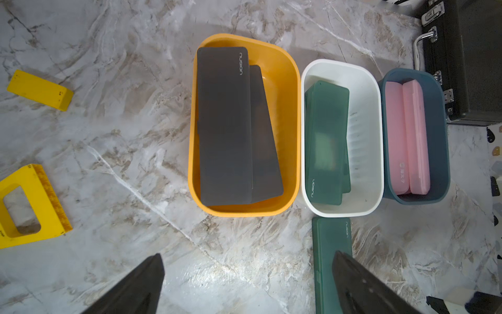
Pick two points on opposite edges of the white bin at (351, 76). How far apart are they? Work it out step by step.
True size ≈ 24.2 cm
Opposite edges: (342, 62), (342, 217)
Size in the image = 217 - 62 = 155 px
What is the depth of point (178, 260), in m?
0.280
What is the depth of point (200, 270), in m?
0.287
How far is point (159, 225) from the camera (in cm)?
27.6
